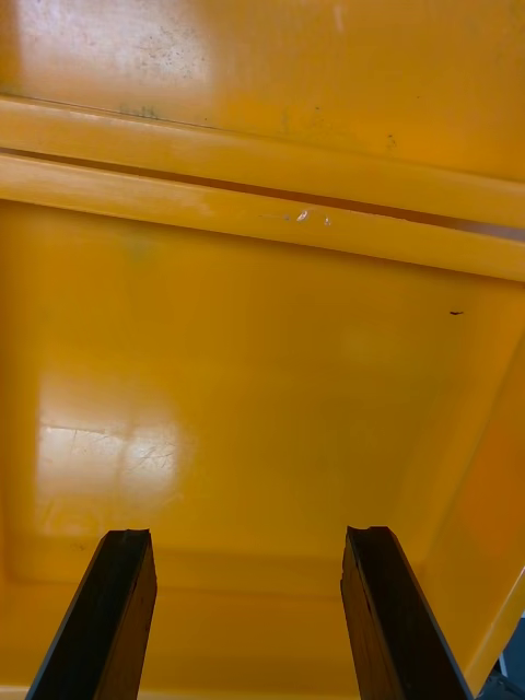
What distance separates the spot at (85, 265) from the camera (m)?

0.223 m

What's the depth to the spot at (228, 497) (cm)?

28.5 cm

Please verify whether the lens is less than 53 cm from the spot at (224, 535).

yes

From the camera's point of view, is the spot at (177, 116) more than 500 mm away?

no

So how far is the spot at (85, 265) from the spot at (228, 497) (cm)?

17.1 cm

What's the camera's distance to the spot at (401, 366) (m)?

0.254 m

